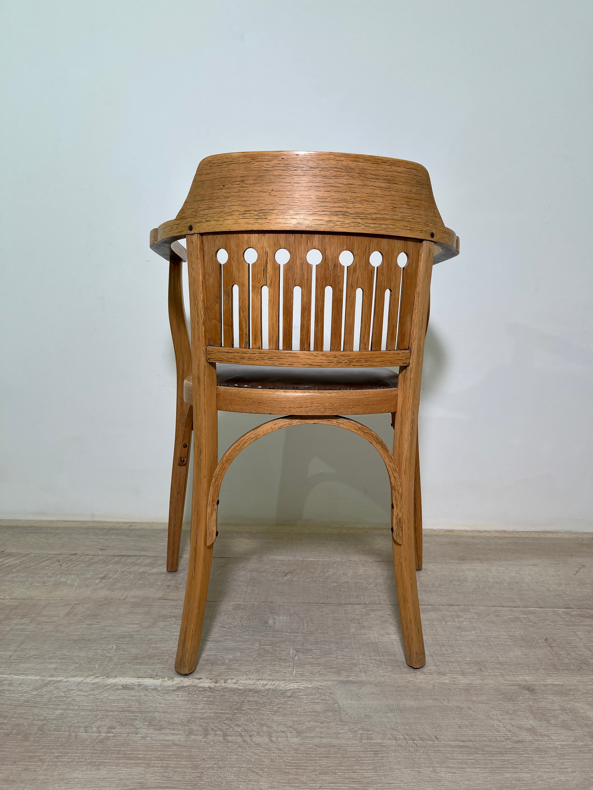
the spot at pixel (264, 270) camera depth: 105.2 cm
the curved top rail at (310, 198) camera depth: 101.4 cm
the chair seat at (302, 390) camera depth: 109.4 cm
